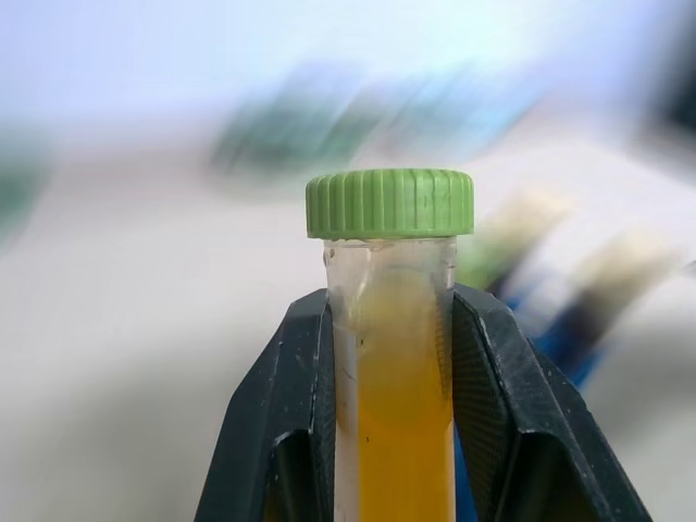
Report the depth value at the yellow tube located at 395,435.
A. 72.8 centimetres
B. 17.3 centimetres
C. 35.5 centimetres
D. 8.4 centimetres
D

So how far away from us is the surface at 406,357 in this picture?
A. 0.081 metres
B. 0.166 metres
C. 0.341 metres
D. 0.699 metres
A

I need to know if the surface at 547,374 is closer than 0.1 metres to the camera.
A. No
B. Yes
B

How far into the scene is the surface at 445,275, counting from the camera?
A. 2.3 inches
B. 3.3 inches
B

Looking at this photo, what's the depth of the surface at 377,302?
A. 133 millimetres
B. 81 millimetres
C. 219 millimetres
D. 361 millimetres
B

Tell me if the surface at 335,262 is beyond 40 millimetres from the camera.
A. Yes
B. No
A

